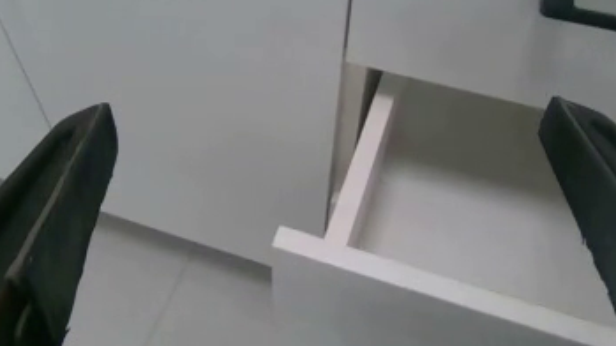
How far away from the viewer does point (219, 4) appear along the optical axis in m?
0.460

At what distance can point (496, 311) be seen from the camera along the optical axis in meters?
0.367

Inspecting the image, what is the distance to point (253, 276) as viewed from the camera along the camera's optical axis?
2.895ft

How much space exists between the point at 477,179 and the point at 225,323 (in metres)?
0.421

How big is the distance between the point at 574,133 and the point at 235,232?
2.118ft

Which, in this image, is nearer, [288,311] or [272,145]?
[288,311]

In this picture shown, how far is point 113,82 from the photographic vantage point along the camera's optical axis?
58.2cm

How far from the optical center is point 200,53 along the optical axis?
0.511m

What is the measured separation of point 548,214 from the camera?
0.608m

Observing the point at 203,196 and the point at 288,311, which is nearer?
the point at 288,311

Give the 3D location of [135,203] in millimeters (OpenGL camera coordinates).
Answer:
(-230, -40, -765)

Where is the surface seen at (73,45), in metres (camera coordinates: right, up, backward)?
(-0.230, 0.126, -0.556)

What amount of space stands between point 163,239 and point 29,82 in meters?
0.354

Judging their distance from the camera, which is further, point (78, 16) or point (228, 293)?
point (228, 293)

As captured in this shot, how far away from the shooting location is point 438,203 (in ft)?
1.986

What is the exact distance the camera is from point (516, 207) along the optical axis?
607 mm

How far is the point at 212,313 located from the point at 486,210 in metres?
0.434

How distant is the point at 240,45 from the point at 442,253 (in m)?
0.277

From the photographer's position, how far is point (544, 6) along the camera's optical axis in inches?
14.52

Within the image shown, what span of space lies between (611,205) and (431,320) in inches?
12.02

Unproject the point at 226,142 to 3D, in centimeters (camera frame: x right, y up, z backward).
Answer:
(-8.5, 3.3, -60.2)

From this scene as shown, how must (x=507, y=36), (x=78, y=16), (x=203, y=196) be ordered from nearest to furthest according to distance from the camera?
(x=507, y=36) → (x=78, y=16) → (x=203, y=196)

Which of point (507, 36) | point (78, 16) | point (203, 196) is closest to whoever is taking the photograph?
point (507, 36)
